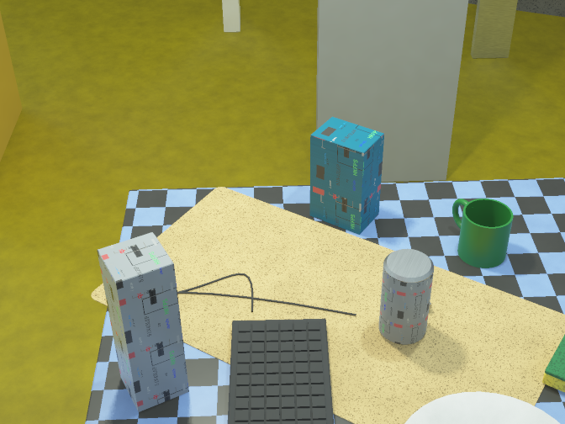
the spot at 286,325 depth (from camera) (centimetres): 117.3
viewer distance to the spot at 428,373 (centimetres): 112.1
straight-line distance the mug at 481,239 to the box at 345,174 (centimetres): 22.5
camera proximity the can at 405,296 vs the box at 345,174: can
